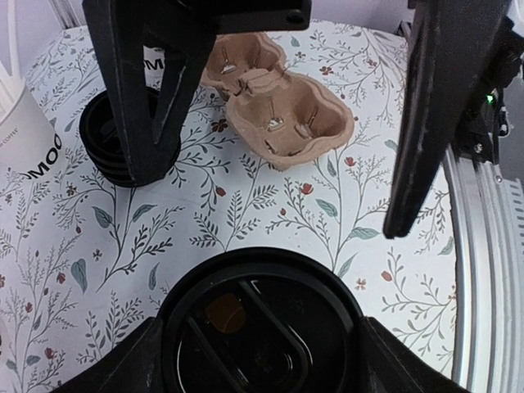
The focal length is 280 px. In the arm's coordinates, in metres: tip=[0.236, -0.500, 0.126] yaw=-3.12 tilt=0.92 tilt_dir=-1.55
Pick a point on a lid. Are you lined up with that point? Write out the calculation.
Lid: at (260, 319)
Spot straight below the gripper: (260, 333)
Error right in the picture ≈ 0.000 m
Error up in the picture ≈ 0.005 m
Picture right, in the arm's axes = (cos(yaw), sin(yaw)) = (cos(-3.12), sin(-3.12)) = (-1.000, -0.022)
Picture up, in the arm's axes = (-sin(yaw), cos(yaw)) = (0.022, -1.000)
Move = error right × picture right + error up × picture up = 0.000 × (-1.000, -0.022) + 0.005 × (0.022, -1.000) = (0.000, -0.005) m
Target = tip + move = (0.236, -0.500) + (0.000, -0.005) = (0.236, -0.505) m
Distance to move = √(0.000² + (-0.005)²) = 0.005 m
Lined up (within 0.02 m)? 0.005 < 0.02, so yes
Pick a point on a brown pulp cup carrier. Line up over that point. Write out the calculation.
Brown pulp cup carrier: at (286, 115)
Spot straight below the gripper: (260, 333)
Error right in the picture ≈ 0.029 m
Error up in the picture ≈ 0.213 m
Picture right, in the arm's axes = (cos(yaw), sin(yaw)) = (cos(-3.12), sin(-3.12)) = (-1.000, -0.022)
Picture up, in the arm's axes = (-sin(yaw), cos(yaw)) = (0.022, -1.000)
Move = error right × picture right + error up × picture up = 0.029 × (-1.000, -0.022) + 0.213 × (0.022, -1.000) = (-0.024, -0.214) m
Target = tip + move = (0.236, -0.500) + (-0.024, -0.214) = (0.212, -0.714) m
Distance to move = √((-0.024)² + (-0.214)²) = 0.215 m
Lined up already (within 0.02 m)? 0.215 ≥ 0.02, so no
